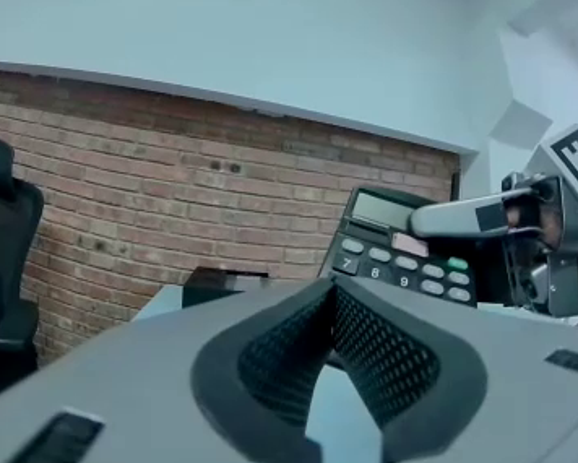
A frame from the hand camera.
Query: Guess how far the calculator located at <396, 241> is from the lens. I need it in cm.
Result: 18.4 cm
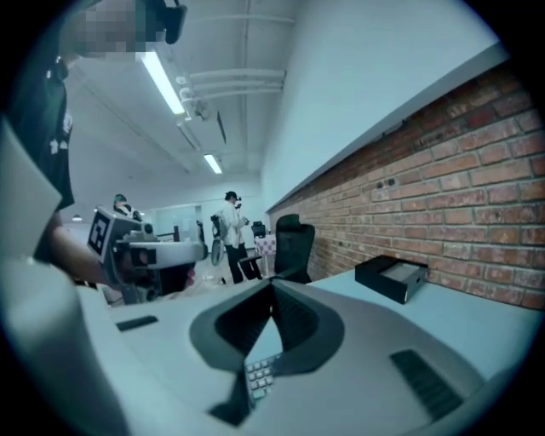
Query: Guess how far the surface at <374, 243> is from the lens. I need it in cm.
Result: 58.9 cm
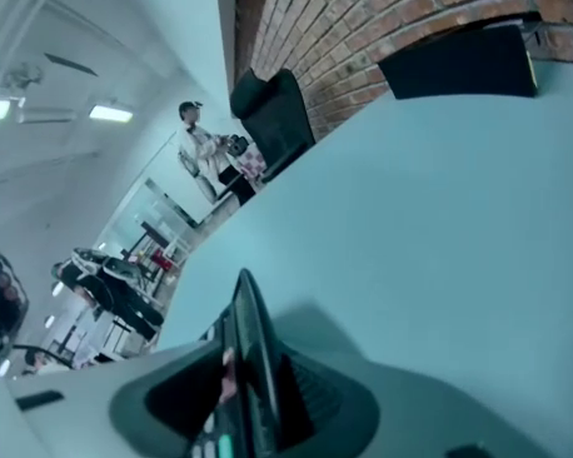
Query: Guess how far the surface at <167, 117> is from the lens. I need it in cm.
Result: 314.5 cm
